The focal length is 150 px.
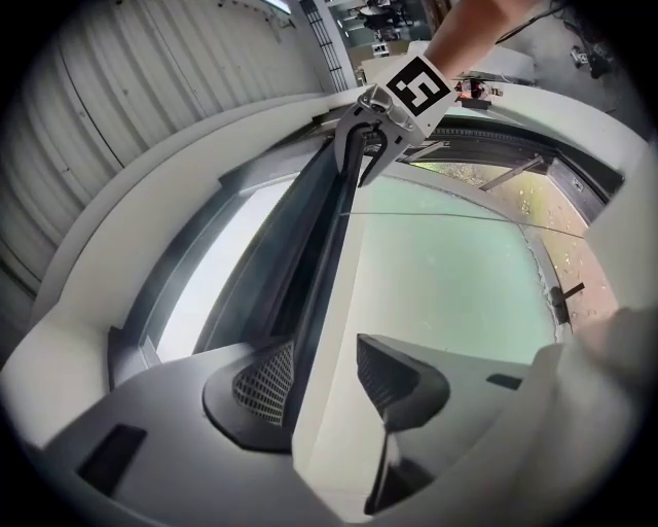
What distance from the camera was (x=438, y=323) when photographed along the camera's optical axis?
0.228m

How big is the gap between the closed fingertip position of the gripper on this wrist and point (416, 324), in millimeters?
193

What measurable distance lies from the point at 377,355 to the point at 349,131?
0.263 m

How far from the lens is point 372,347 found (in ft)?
0.308

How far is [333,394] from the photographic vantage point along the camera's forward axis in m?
0.176

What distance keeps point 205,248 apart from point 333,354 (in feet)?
2.150

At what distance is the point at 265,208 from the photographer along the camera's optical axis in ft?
1.989

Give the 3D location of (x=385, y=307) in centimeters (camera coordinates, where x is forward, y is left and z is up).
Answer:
(24.6, -9.7, -7.6)

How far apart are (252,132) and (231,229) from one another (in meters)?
0.818

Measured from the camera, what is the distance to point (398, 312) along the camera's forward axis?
0.790ft

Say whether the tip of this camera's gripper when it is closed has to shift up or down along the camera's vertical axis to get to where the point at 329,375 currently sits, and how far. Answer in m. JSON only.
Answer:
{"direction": "down", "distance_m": 0.105}

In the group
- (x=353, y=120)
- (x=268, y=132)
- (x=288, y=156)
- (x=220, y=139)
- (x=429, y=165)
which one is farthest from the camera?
(x=268, y=132)

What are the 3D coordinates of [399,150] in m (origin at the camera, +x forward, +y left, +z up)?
(0.180, -0.102, 0.157)

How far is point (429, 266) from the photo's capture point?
28.9 centimetres

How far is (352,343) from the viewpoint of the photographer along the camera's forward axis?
0.215 m

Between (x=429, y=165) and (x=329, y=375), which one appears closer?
(x=329, y=375)

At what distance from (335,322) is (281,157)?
0.640 meters

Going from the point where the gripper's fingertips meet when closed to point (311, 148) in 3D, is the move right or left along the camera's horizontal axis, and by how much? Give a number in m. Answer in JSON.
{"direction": "left", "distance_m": 0.066}

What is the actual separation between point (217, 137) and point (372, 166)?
98.4cm

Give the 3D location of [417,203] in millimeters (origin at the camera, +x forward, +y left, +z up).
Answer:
(404, -268, 172)

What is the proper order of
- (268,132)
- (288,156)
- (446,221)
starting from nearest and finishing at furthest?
(446,221) → (288,156) → (268,132)

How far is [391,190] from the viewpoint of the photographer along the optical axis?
43.1 centimetres

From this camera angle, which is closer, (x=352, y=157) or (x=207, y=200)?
(x=352, y=157)

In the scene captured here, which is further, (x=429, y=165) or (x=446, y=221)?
(x=429, y=165)

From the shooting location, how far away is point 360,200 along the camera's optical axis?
0.394 metres

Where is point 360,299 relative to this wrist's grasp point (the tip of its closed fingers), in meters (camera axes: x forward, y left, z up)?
(0.142, -0.048, -0.009)

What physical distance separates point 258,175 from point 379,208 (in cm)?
59.1
